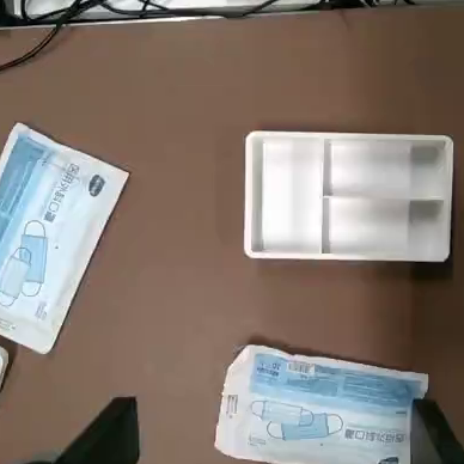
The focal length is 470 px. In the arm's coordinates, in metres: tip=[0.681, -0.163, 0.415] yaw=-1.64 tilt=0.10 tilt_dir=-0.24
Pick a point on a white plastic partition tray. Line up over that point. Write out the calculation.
White plastic partition tray: pixel (328, 195)
Spot straight below the gripper: (295, 287)
Offset right in the image ≈ 0.040 m
Offset up in the image ≈ 0.111 m
Image right, in the arm's axes = (cos(yaw), sin(yaw)) = (cos(-1.64), sin(-1.64)) = (-0.069, -0.998)
Image up, in the arm's axes = (-sin(yaw), cos(yaw)) = (0.998, -0.069)
Move = offset right * image right + offset up * image up = 0.040 * (-0.069, -0.998) + 0.111 * (0.998, -0.069) = (0.108, -0.048) m
New position = tip + move = (0.681, -0.163) + (0.108, -0.048) = (0.789, -0.211) m
Distance to move = sqrt(0.108^2 + (-0.048)^2) = 0.118 m
Lined up before the move (within 0.02 m)? 0.118 >= 0.02, so no
